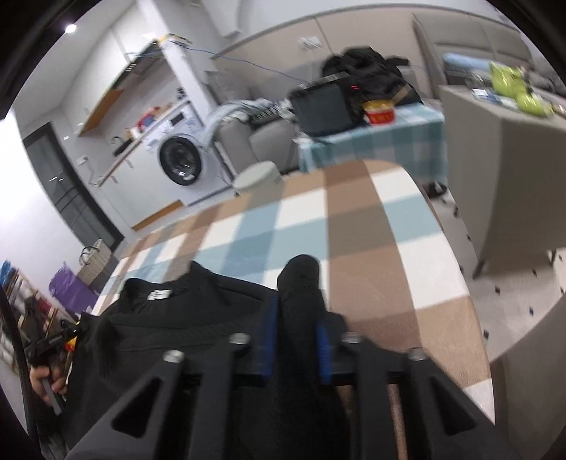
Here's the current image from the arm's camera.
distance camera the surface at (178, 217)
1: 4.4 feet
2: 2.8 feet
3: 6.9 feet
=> 3
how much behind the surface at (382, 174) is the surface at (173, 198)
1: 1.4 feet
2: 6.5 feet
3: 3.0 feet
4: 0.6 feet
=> 2
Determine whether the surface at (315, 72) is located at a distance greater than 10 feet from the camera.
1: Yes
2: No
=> 2
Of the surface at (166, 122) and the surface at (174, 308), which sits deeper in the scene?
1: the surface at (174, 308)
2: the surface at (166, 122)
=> 2
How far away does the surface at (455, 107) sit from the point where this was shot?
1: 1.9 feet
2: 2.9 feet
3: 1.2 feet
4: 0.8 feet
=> 3
